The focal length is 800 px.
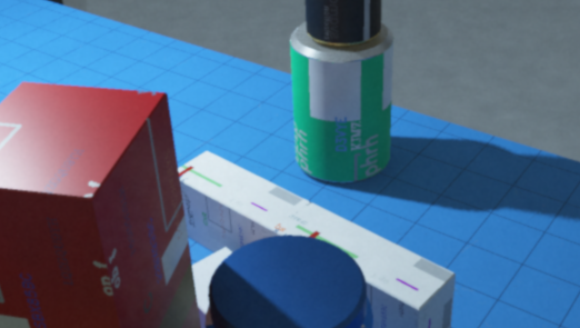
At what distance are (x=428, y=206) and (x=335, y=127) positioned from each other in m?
0.088

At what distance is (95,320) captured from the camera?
324 mm

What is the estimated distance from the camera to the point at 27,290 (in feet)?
1.058

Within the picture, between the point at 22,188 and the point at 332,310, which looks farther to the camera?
the point at 332,310

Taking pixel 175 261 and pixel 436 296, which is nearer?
pixel 175 261

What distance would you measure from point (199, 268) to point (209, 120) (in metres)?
0.220

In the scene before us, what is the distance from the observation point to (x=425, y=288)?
1.442 feet

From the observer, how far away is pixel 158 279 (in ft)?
1.180

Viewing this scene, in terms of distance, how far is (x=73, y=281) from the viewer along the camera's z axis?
0.313m

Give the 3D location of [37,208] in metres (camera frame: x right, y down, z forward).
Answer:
(-0.094, 0.017, 0.294)

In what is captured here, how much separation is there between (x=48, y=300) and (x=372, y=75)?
303mm

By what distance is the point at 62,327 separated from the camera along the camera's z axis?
0.331 metres

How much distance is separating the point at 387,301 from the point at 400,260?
28 mm

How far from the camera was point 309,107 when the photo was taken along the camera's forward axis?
574mm

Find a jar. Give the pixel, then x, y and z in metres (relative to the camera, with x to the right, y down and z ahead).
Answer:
[290, 326], at (0.000, 0.068, 0.338)

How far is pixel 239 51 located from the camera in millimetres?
2170

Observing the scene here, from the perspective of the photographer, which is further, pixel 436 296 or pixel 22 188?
pixel 436 296

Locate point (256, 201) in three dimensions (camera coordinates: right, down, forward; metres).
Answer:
(-0.022, 0.024, 0.510)

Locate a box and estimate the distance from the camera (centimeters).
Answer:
[75, 248], 30.2 centimeters
